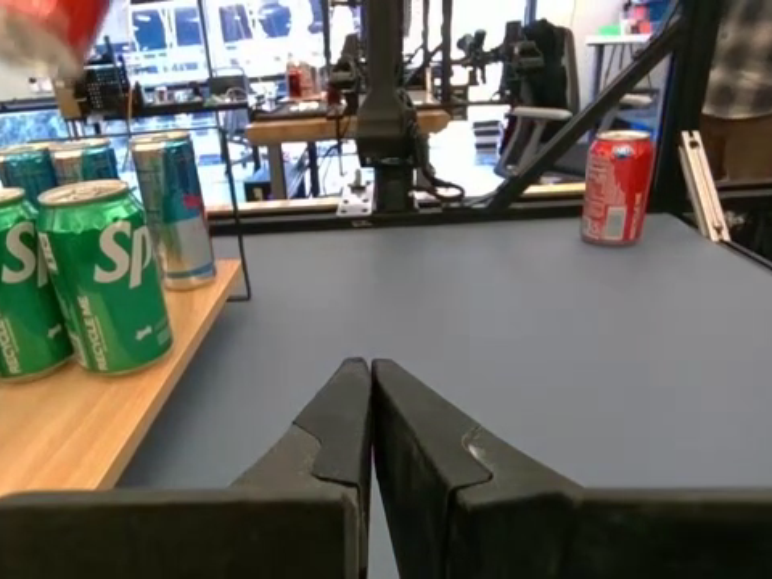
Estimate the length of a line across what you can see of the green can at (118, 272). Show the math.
True size ≈ 6.2 cm
Opposite edges: (57, 289), (155, 262)
Size in the image = √((155 − 57)² + (289 − 262)²) = 102 px
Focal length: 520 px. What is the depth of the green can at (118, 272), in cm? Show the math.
Depth = focal length × true size ÷ size in the image = 520 × 6.2 ÷ 102 = 31.6 cm
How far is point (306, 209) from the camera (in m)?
0.842
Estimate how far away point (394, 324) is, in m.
0.493
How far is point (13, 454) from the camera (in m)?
0.285
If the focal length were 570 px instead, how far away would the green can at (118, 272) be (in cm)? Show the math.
Depth = focal length × true size ÷ size in the image = 570 × 6.2 ÷ 102 = 34.6 cm
